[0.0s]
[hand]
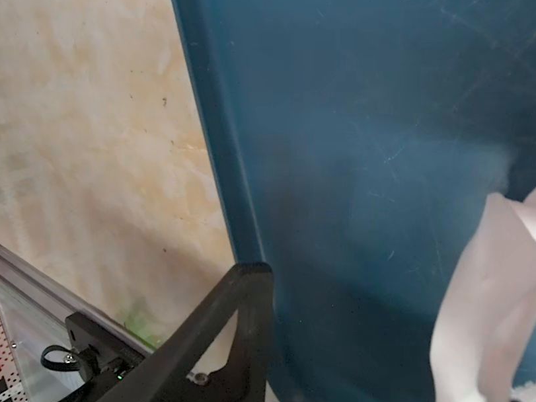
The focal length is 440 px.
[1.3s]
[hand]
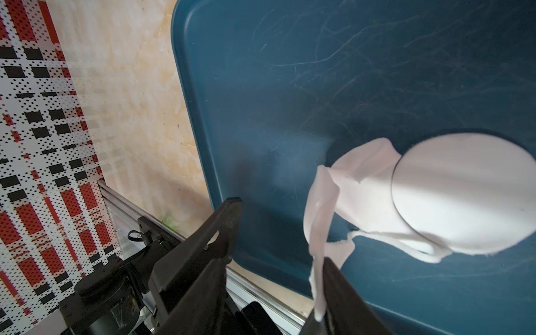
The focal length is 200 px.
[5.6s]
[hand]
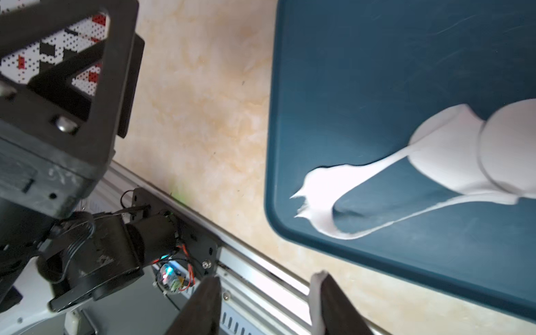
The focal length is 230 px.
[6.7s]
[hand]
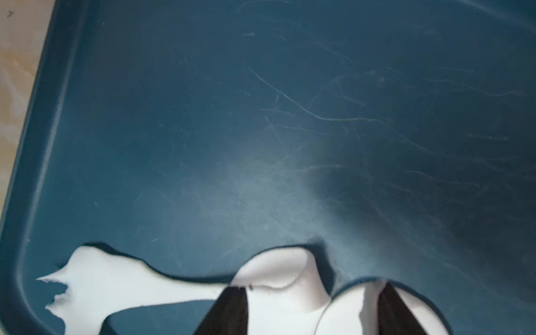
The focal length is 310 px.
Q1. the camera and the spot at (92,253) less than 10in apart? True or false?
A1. True

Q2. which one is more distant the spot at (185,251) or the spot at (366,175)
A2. spot at (185,251)

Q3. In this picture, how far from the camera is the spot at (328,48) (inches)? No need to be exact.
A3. 5

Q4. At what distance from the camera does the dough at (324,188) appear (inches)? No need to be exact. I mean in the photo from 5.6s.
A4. 10

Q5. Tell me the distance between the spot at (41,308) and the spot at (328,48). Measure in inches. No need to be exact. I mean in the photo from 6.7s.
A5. 9

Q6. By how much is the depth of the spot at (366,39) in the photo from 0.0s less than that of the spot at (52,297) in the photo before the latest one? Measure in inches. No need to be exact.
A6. 4

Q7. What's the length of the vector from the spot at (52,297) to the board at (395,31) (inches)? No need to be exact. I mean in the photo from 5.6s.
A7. 17

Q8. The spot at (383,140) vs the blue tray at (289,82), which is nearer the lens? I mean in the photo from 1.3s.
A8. spot at (383,140)

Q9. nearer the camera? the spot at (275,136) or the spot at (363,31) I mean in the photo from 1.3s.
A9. spot at (363,31)

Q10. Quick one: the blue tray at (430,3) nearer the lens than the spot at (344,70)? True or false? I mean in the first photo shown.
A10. True

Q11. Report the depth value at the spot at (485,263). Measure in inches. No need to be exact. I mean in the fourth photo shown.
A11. 5

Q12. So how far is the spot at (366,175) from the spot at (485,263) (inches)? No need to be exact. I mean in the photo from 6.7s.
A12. 2

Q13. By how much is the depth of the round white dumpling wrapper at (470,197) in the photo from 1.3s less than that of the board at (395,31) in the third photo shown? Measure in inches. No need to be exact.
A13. 4

